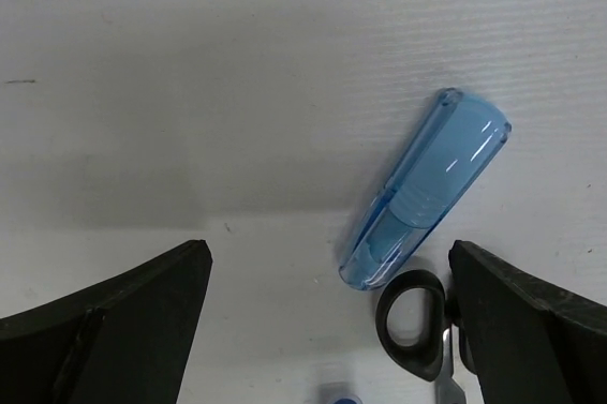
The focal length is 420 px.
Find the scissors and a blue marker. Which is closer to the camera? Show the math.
Scissors: at (427, 358), depth ≈ 19.1 cm
Blue marker: at (463, 132), depth ≈ 13.6 cm
Compare the depths: 13.6 < 19.1
Answer: blue marker
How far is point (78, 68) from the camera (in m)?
0.133
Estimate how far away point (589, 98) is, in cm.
14.6
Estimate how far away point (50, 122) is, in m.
0.140
